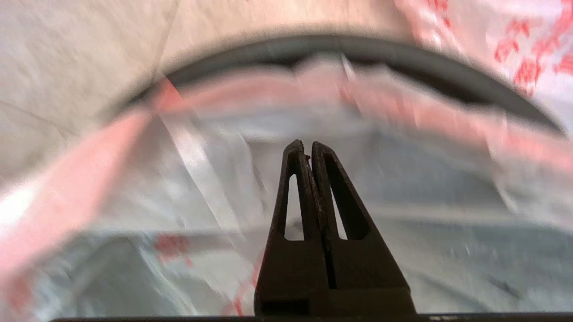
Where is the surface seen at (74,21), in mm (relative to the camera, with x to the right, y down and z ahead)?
(-269, -180, 365)

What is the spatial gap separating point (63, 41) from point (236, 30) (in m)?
0.227

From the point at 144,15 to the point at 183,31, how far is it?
52 millimetres

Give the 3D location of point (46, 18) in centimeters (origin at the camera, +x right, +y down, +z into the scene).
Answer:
(-30.6, -18.4, 36.6)

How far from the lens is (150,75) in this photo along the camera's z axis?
1.231 feet

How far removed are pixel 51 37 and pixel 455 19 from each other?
478 millimetres

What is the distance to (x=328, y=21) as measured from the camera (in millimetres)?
345

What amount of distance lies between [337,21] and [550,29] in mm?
202

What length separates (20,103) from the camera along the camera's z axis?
39.3 centimetres

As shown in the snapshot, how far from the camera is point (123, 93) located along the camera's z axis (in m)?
0.382

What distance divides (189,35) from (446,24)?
0.292 meters

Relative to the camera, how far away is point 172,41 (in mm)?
363

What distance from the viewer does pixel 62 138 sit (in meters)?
0.400

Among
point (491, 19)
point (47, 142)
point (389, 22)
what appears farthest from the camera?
point (47, 142)

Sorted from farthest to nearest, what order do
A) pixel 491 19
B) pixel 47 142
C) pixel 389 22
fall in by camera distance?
1. pixel 47 142
2. pixel 389 22
3. pixel 491 19

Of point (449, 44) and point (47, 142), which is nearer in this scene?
point (449, 44)

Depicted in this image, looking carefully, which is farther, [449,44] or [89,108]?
[89,108]

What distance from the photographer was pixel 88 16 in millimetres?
362

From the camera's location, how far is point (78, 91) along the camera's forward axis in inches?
15.15

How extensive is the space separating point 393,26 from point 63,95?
43.5cm

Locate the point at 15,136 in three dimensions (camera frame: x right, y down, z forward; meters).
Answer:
(-0.380, -0.037, 0.404)

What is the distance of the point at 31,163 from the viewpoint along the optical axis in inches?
16.19
